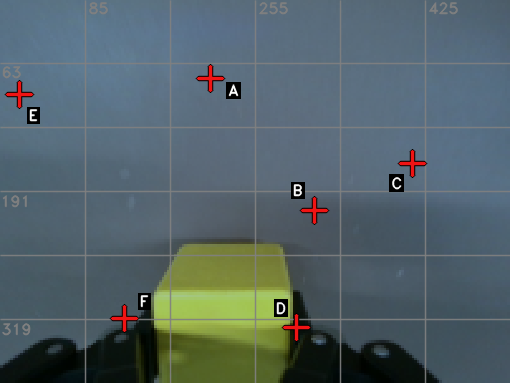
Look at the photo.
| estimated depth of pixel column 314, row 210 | 176 mm. |
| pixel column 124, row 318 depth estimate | 185 mm. |
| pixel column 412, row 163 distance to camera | 173 mm. |
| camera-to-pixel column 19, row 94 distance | 166 mm. |
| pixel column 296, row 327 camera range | 125 mm. |
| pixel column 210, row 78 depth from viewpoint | 166 mm. |
